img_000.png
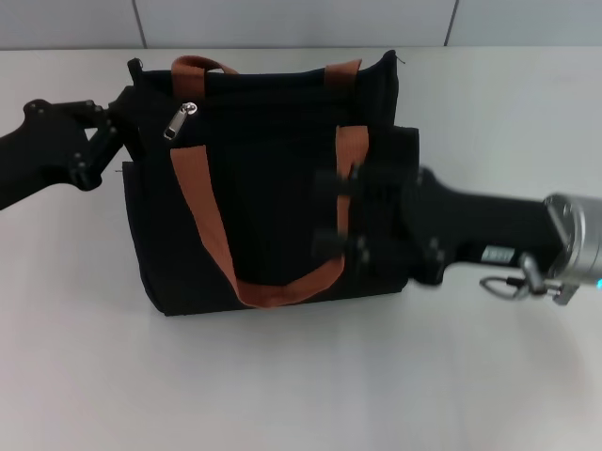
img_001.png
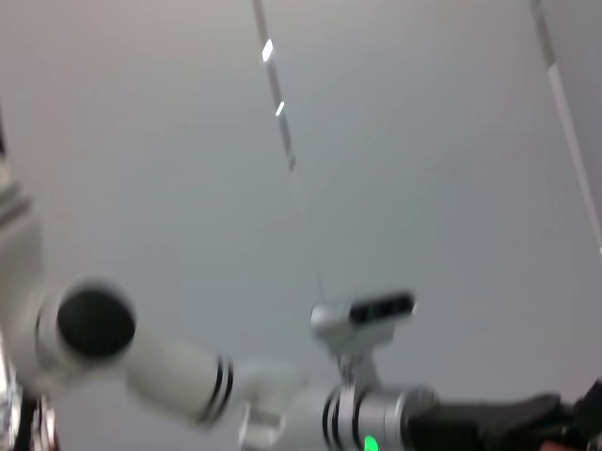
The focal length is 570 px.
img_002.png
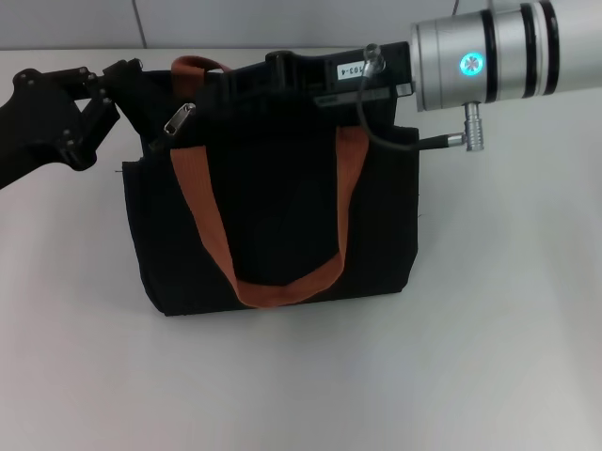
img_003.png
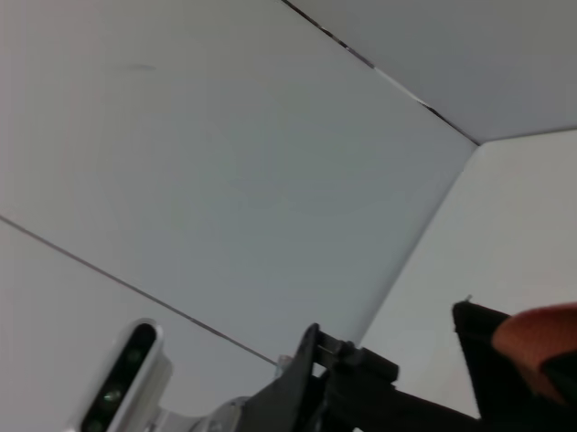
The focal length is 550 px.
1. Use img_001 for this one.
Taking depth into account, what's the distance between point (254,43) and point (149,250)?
0.335 metres
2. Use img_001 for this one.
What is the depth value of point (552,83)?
0.848 metres
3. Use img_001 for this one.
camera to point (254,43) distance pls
0.834 metres
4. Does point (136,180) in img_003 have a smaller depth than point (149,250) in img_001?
Yes
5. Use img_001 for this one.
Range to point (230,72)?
0.826 metres
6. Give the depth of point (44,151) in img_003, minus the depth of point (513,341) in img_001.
-0.164 metres
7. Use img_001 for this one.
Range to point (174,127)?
0.810 metres
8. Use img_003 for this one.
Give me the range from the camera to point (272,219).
0.710 metres
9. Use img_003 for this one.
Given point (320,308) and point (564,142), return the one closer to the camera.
Point (564,142)
